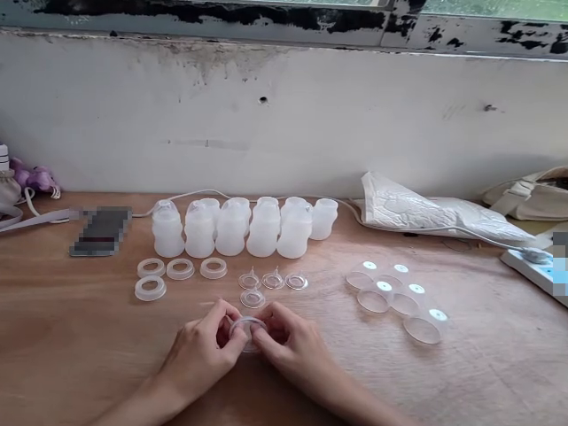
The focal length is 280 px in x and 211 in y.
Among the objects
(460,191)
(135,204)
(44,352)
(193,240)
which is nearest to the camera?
(44,352)

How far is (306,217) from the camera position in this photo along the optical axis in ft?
1.533

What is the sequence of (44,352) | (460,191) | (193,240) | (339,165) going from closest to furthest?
(44,352), (193,240), (339,165), (460,191)

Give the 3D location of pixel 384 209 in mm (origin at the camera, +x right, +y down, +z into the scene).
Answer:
(191, -11, 602)

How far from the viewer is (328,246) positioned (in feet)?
1.866

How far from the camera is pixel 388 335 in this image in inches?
16.58

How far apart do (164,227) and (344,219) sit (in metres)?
0.389

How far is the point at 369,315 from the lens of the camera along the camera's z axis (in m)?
0.444

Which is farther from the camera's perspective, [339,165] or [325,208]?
[339,165]

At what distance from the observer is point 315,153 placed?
2.139ft

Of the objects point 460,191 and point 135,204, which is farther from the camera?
point 460,191

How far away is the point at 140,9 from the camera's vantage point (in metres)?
0.400

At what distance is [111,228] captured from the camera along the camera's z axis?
50.0cm

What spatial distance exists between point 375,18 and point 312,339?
0.664 m

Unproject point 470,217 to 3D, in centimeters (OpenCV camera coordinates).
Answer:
(35.6, 0.7, 63.4)

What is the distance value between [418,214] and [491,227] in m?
0.142

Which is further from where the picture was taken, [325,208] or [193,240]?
[325,208]

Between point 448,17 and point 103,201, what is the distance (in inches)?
33.92

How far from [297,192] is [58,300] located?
21.87 inches

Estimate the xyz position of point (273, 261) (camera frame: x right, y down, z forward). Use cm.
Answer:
(-2.3, 11.0, 50.7)

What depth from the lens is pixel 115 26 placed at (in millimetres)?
411

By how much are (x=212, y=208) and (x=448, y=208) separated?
0.462 m

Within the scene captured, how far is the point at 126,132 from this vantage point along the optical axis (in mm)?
537
